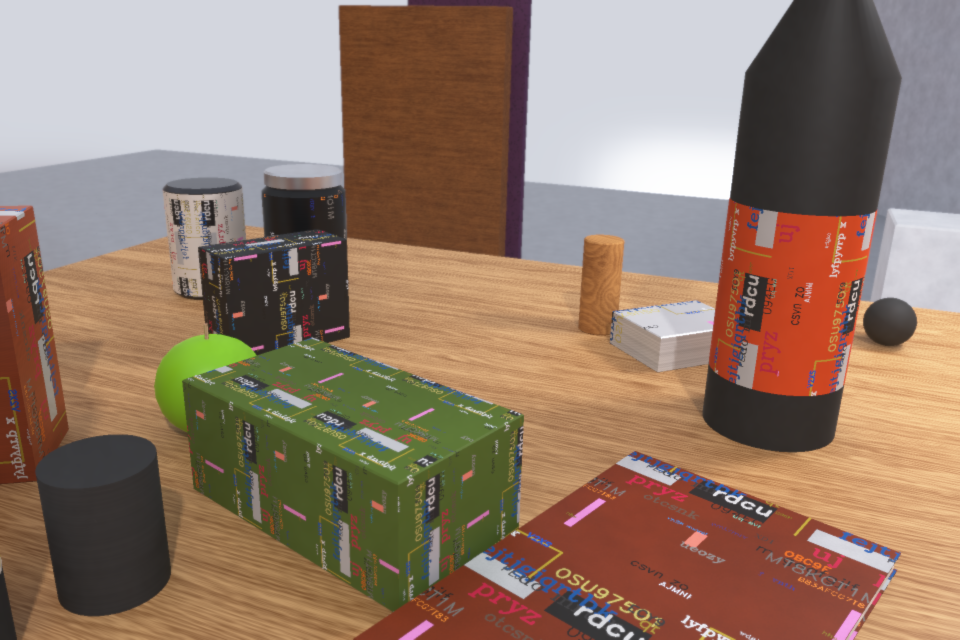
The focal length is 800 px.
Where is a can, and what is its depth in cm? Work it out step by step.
Location: (200, 225)
Edges: (168, 240), (245, 235)
Size in pixels = sqrt((245 - 168)^2 + (240 - 235)^2) = 77 px
Actual size: about 7.1 cm
Depth = focal length * actual size / size in pixels = 800 * 7.1 / 77 = 73.8 cm
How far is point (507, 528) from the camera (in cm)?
41.9
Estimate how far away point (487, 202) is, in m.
3.151
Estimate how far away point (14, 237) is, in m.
0.444
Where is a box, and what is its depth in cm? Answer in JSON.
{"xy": [356, 464], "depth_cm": 35.5}
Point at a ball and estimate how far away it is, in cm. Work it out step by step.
Location: (890, 321)
Edges: (890, 297), (890, 345)
Size in pixels = 345 - 297 = 48 px
Actual size: about 4.2 cm
Depth = focal length * actual size / size in pixels = 800 * 4.2 / 48 = 70.0 cm
